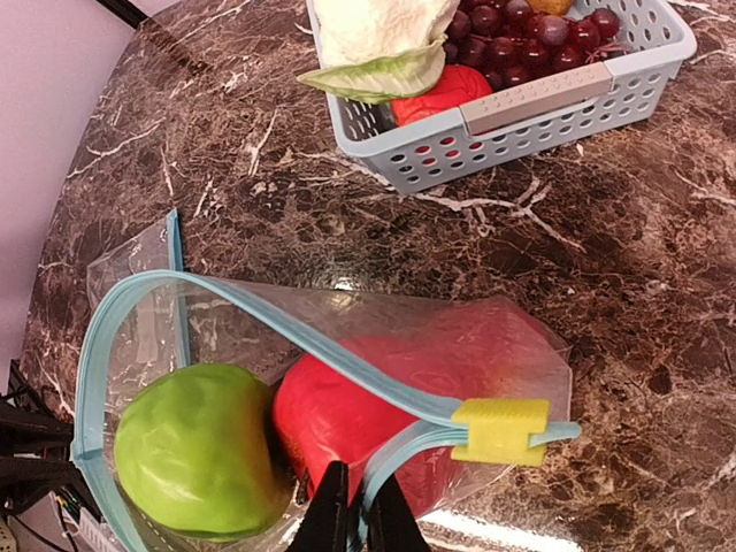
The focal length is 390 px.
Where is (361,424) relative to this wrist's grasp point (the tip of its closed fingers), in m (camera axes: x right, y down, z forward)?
(0.001, -0.009, 0.016)

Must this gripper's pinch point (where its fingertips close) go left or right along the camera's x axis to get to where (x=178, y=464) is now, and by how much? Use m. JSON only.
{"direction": "left", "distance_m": 0.059}

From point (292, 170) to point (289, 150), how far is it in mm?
23

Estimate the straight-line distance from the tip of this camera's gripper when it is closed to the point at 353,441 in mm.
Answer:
15

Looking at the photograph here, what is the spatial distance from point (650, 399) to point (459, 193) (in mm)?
178

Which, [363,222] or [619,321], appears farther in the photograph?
[363,222]

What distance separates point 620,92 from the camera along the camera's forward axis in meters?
0.17

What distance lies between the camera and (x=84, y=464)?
0.12m

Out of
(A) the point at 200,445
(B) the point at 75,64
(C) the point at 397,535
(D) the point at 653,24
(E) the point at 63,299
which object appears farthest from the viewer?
(B) the point at 75,64

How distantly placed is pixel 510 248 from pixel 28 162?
29.25 inches

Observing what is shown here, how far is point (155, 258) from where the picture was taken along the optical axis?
14.18 inches

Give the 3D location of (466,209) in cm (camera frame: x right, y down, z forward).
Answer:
(7.1, -4.4, 24.8)

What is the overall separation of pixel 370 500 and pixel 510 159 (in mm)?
223

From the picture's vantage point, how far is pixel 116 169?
456 mm

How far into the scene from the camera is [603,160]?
0.21 metres

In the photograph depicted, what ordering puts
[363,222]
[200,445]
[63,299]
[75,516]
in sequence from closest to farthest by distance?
[200,445], [363,222], [75,516], [63,299]

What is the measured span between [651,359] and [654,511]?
0.09 meters

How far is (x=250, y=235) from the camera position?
319 millimetres

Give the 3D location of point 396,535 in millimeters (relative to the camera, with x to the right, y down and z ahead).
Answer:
(7, 47, 61)

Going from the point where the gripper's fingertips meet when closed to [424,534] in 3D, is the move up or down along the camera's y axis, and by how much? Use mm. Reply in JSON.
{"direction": "down", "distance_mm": 110}

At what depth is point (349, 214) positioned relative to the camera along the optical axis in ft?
0.93

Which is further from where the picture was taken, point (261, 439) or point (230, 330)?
point (230, 330)

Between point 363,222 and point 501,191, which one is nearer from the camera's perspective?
point 501,191

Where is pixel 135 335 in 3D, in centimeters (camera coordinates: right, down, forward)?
(-22.6, 5.9, 35.5)

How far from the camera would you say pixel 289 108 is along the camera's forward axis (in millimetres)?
336

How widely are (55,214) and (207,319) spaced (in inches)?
18.31

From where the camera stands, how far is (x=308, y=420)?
0.378ft
